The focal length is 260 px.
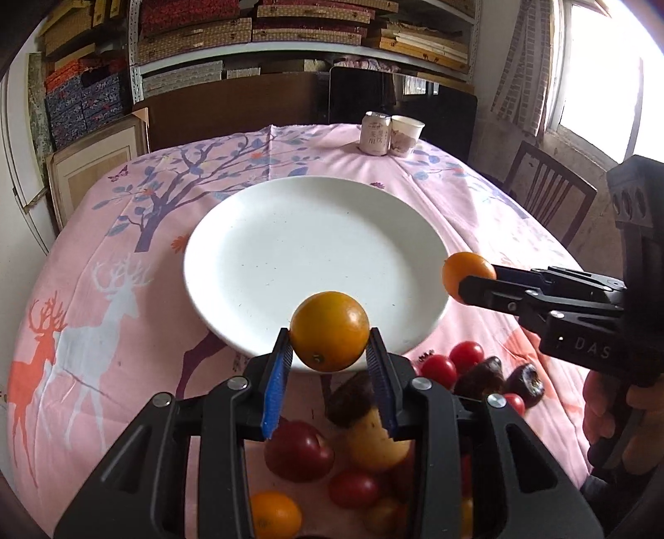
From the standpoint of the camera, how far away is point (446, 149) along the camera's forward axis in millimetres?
1313

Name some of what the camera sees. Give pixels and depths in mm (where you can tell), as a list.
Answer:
- chair (548,195)
- drink can (376,134): 469 mm
- small orange (329,328): 104 mm
- red apple (299,450): 113 mm
- white plate (257,249): 262 mm

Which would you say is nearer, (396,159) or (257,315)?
(257,315)

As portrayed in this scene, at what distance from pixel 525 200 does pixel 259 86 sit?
1221 mm

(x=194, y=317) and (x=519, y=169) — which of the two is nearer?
(x=194, y=317)

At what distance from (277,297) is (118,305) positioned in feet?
0.574

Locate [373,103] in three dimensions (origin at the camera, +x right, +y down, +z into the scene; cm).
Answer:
(22.3, -83.9, 104.4)

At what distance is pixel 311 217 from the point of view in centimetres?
30.5

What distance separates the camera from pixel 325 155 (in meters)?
0.477

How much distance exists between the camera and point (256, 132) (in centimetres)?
55.6

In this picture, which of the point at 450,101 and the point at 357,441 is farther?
the point at 450,101

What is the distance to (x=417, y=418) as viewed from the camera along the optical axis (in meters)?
0.063

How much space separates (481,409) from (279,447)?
0.105m

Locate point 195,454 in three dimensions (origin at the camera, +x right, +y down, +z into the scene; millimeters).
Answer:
(-91, 125, 125)

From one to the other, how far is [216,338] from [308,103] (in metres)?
1.205

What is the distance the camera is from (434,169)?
465 millimetres

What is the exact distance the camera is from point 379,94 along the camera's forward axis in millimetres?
1018

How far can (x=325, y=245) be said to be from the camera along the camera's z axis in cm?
27.5
